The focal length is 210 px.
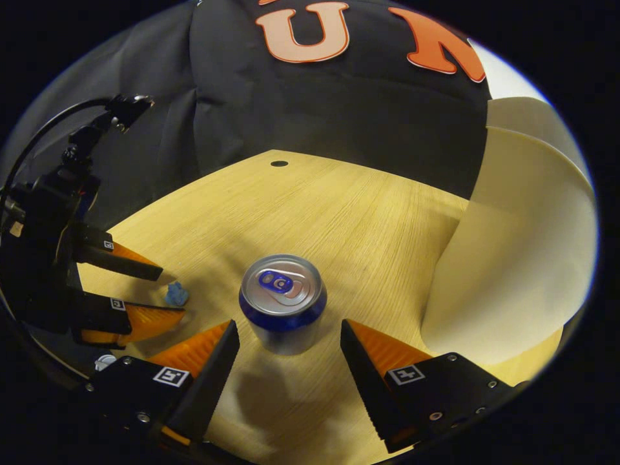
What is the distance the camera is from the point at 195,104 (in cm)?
46.4

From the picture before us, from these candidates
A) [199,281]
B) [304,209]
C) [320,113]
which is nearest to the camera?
[199,281]

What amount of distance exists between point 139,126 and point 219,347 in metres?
0.706

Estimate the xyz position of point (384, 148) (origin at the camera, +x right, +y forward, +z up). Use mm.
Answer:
(198, 470, 245)

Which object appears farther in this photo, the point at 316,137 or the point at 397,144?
the point at 316,137

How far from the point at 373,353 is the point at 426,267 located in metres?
0.213

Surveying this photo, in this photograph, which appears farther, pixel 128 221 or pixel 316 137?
pixel 316 137

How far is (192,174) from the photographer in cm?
60.2

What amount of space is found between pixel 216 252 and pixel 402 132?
0.495m

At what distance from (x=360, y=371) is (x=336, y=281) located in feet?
0.510

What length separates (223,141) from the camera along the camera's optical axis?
58.7cm

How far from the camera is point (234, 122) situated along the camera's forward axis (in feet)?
1.797

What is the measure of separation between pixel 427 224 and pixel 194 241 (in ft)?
1.337

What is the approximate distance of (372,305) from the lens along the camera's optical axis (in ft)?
0.711

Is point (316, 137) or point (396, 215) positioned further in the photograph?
point (316, 137)

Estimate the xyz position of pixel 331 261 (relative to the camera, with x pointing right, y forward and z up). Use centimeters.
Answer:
(2.9, 27.3, -4.3)

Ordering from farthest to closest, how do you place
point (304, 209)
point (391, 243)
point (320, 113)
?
point (320, 113) → point (304, 209) → point (391, 243)

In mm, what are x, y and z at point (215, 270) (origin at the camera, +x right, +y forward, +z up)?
(-123, 246, -56)

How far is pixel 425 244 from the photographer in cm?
29.8

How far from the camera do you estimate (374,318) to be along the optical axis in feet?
0.665

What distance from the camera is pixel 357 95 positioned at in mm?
394

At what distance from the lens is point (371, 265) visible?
0.875 feet

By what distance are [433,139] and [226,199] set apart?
49.8cm
